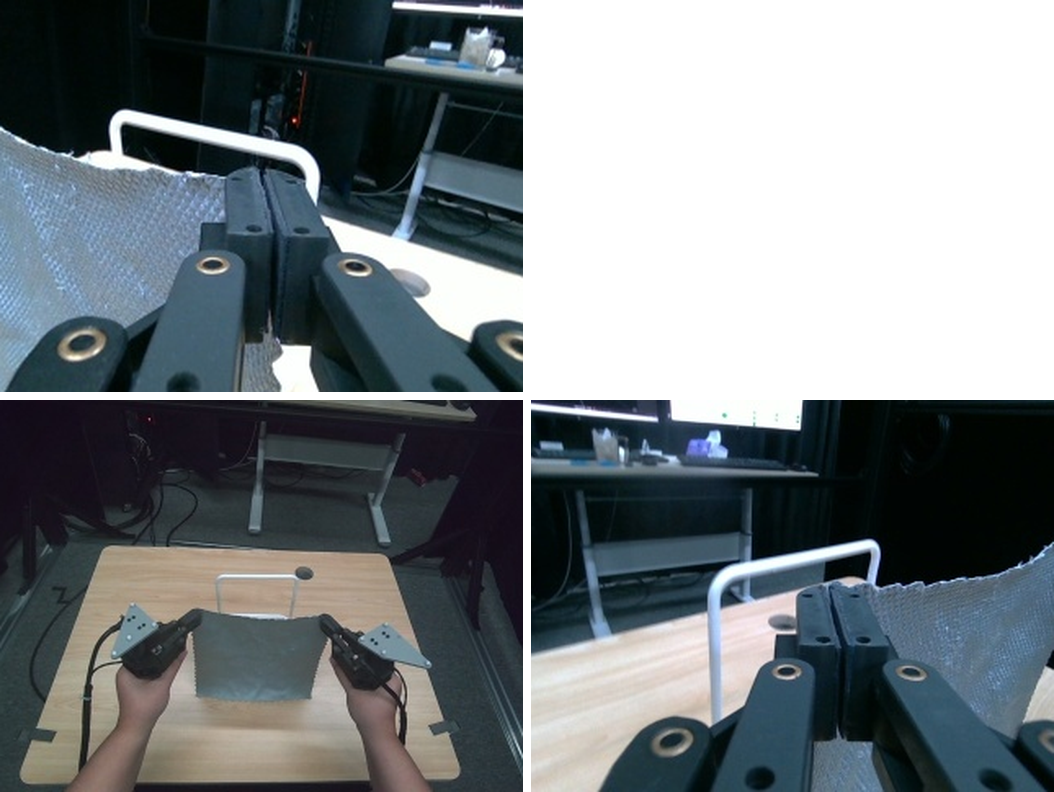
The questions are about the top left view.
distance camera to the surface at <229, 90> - 1638 mm
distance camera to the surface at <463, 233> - 1800 mm
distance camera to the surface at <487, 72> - 1097 mm
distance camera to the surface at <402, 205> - 1988 mm
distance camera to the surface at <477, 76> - 1056 mm
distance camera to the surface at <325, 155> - 1915 mm
